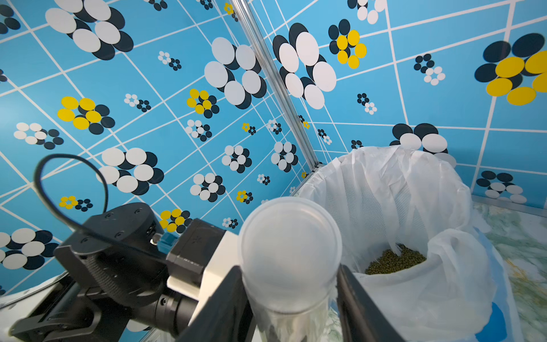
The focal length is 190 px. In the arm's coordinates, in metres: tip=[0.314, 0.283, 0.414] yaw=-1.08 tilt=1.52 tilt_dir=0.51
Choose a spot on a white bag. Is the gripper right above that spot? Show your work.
White bag: at (394, 195)
Where the gripper would land: (285, 276)
Offset right in the picture ≈ 0.135 m
Offset up in the picture ≈ 0.246 m
Picture right, in the arm's axes = (cos(yaw), sin(yaw)) = (cos(-1.08), sin(-1.08)) = (0.471, -0.882)
Picture up, in the arm's axes = (-sin(yaw), cos(yaw)) = (0.882, 0.471)
Move = offset right × picture right + offset up × picture up = 0.135 × (0.471, -0.882) + 0.246 × (0.882, 0.471) = (0.281, -0.003) m
New position = tip + move = (0.314, 0.283) + (0.281, -0.003) = (0.595, 0.280) m
Length of the move = √(0.281² + (-0.003)²) = 0.281 m
Lined up (within 0.02 m)? 0.281 ≥ 0.02, so no
